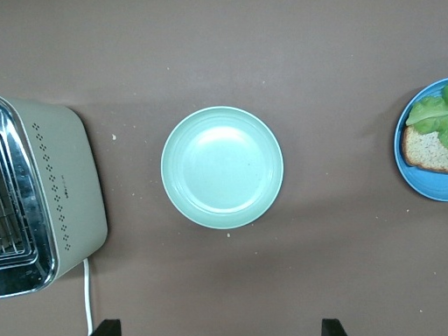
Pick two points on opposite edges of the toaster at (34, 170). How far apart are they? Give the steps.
Physical size ≈ 24.5 cm
Opposite edges: (34, 101), (34, 290)
Size in the image = 290 - 101 = 189 px
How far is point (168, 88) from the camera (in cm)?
54.8
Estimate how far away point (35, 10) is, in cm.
52.8
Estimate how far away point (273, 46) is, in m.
0.536
